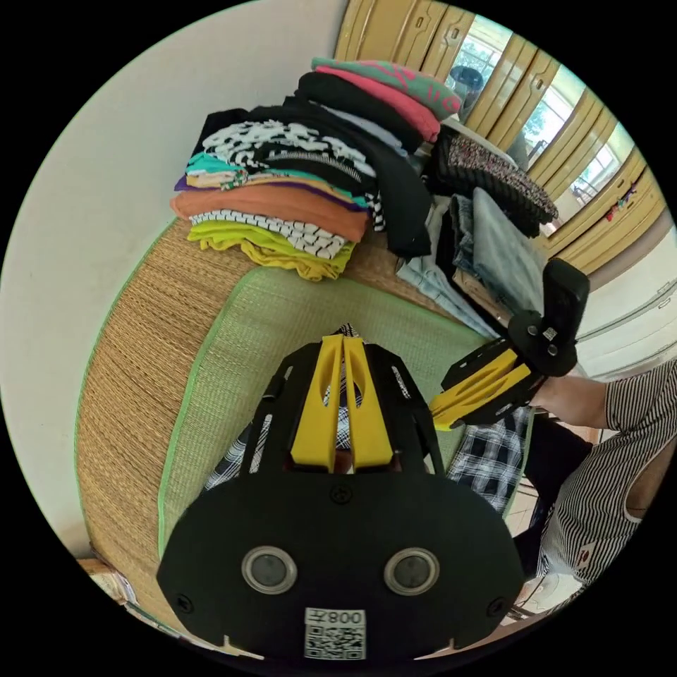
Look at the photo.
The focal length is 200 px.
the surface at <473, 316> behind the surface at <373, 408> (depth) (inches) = 12
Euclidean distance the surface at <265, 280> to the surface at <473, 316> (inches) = 17
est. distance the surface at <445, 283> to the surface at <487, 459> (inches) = 15
